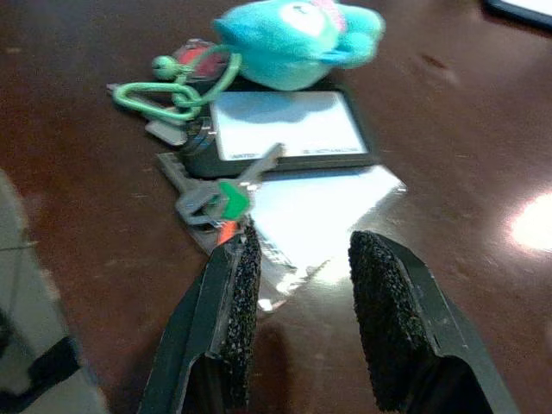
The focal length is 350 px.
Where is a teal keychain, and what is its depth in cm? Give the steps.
Pixel: (167, 69)
Endpoints: (142, 113), (228, 47)
Size in pixels = sqrt((228 - 142)^2 + (113 - 47)^2) = 108 px
Physical size: about 5.7 cm
Depth = focal length * physical size / size in pixels = 350 * 5.7 / 108 = 18.5 cm
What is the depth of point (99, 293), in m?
0.131
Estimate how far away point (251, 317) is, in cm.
8.7
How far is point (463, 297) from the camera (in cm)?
15.5
